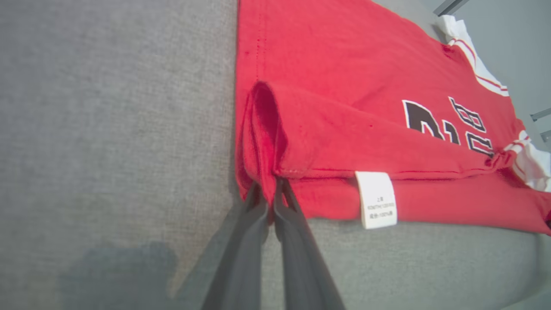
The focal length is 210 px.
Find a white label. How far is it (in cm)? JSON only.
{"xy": [379, 212], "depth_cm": 12.4}
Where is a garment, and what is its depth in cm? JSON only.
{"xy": [366, 98], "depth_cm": 16.2}
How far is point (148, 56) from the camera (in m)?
0.103
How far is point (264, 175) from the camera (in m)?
0.098
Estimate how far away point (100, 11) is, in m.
0.098
